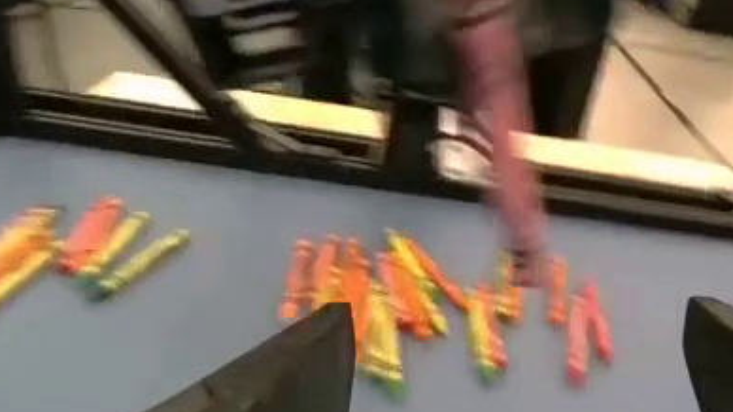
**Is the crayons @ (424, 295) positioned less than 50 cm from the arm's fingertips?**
yes

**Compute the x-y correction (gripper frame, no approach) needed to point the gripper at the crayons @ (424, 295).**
3.7 cm left and 14.1 cm down

